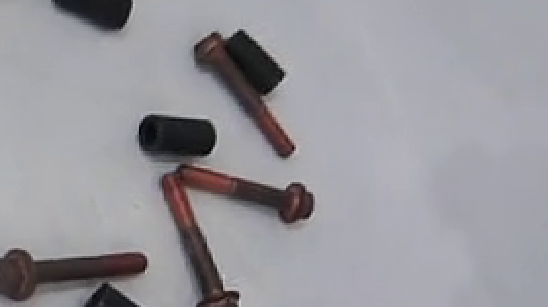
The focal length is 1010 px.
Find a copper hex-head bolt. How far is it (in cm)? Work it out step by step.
Pixel: (213, 54)
Endpoints: (203, 40), (282, 157)
Apparent size = √((282 − 203)² + (157 − 40)²) = 141 px
Real size ≈ 7.0 cm
Depth = focal length × real size ÷ apparent size = 1010 × 7.0 ÷ 141 = 50.1 cm
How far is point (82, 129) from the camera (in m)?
0.44
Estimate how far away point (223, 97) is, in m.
0.50
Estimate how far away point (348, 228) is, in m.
0.51
